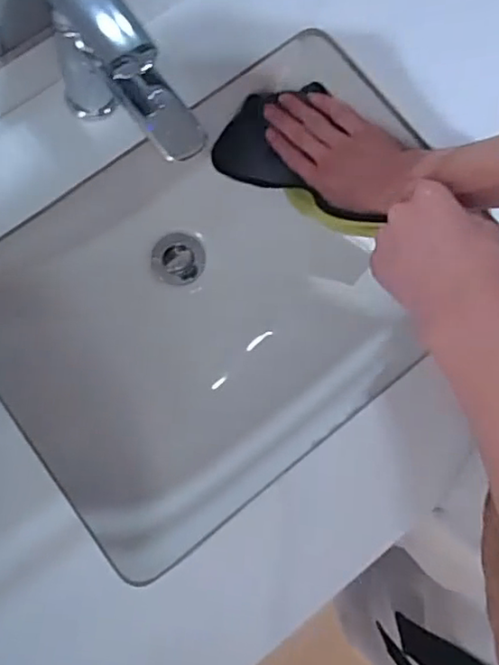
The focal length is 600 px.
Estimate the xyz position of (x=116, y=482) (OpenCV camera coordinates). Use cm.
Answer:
(-12.2, 13.4, 54.3)

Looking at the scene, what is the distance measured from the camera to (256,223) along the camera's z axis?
0.66 meters

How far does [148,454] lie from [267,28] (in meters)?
0.44

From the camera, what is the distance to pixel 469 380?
388 millimetres

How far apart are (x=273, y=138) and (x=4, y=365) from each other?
362 mm

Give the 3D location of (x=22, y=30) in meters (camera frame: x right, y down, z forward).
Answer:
(-0.183, -0.244, 0.438)

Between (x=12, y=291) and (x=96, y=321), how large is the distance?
9.2 cm

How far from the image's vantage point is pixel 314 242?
0.66 metres

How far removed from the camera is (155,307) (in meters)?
0.64

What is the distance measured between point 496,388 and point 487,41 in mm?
434

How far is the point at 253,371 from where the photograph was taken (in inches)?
24.44

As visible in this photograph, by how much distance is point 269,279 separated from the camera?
0.65 metres

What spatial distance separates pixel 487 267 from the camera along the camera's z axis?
0.41 metres

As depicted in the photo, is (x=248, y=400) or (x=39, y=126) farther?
(x=248, y=400)

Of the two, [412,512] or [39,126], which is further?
[412,512]

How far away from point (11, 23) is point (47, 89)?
0.235 feet

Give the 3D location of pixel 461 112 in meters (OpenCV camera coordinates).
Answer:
(0.228, -0.243, 0.674)

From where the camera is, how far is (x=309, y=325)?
2.082 ft

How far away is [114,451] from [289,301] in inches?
9.35

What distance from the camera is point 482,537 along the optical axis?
0.48 metres
